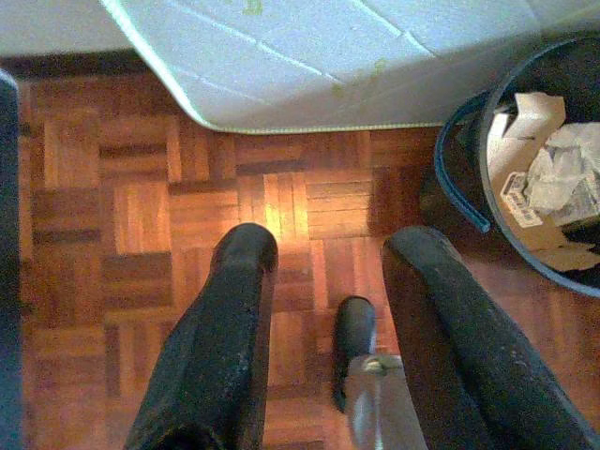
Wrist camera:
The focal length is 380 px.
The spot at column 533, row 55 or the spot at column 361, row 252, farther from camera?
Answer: spot at column 361, row 252
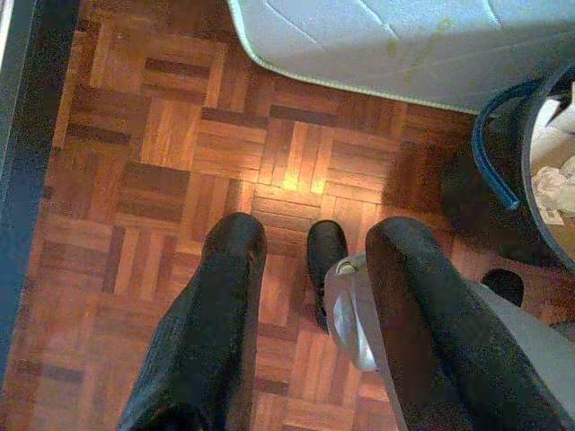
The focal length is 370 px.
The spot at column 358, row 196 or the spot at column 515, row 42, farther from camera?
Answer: spot at column 358, row 196
